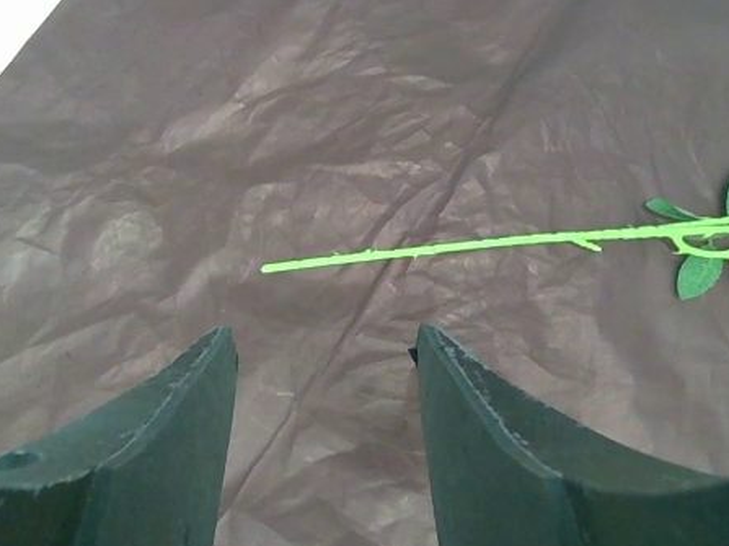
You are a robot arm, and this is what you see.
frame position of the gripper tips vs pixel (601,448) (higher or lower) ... higher
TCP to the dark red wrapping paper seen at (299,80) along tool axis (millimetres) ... 265
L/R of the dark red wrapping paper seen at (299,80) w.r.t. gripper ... left
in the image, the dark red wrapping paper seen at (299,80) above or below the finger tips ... above
